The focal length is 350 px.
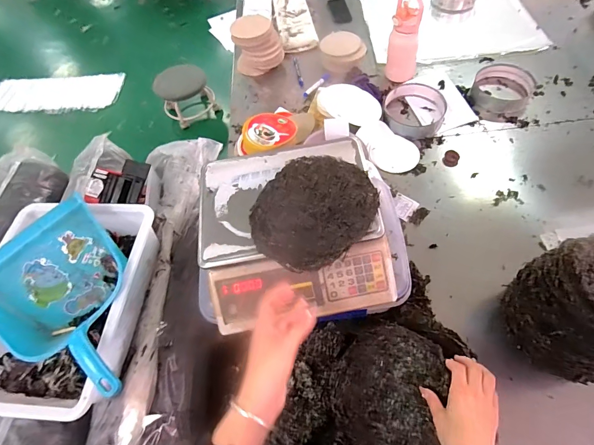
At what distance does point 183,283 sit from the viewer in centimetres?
74.1

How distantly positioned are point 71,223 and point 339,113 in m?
0.714

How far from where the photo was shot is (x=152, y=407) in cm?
60.6

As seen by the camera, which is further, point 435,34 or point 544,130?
point 435,34

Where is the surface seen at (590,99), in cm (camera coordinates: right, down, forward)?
(92.0, -38.5, 102.5)

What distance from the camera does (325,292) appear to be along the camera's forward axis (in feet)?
1.988

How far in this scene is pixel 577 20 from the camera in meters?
1.219

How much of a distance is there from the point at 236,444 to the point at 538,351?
58.3cm

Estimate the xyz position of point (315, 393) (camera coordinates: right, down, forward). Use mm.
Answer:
(35, 313, 644)

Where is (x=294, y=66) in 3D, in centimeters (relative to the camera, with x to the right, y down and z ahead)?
(-0.7, -56.6, 123.8)

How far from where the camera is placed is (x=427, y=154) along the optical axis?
0.985m

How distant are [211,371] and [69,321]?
0.276m

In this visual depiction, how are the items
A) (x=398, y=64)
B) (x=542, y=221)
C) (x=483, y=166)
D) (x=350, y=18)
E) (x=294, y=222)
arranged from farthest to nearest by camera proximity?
(x=350, y=18), (x=398, y=64), (x=483, y=166), (x=542, y=221), (x=294, y=222)

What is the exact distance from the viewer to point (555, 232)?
835 mm

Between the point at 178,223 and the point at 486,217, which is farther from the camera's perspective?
the point at 486,217

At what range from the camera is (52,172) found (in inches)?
35.90

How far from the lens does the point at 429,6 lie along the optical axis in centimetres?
136.0

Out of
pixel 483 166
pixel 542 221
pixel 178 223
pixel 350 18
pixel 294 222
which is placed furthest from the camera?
pixel 350 18

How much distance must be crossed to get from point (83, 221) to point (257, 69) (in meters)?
0.805

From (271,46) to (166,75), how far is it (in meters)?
0.896

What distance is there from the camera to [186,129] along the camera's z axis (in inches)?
78.87

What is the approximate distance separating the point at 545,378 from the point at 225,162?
77.7 centimetres

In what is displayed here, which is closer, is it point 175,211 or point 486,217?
point 175,211
